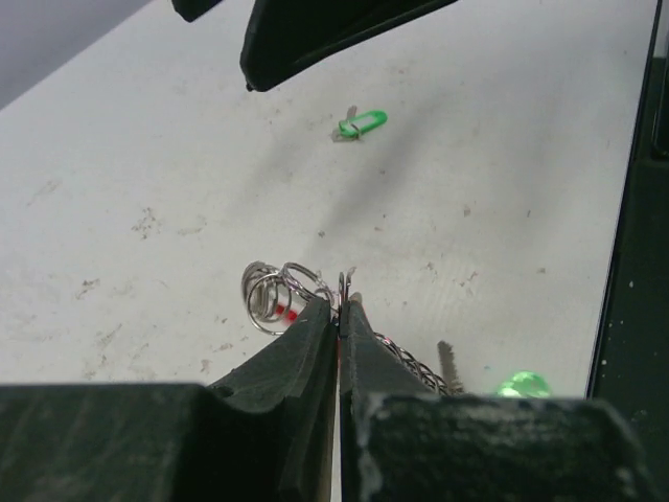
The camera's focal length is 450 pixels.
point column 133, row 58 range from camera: 613 millimetres
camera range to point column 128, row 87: 563 millimetres
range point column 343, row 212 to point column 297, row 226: 37 millimetres
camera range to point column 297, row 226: 353 millimetres
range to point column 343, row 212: 353 millimetres
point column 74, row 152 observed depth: 490 millimetres
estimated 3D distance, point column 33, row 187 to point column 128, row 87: 176 millimetres
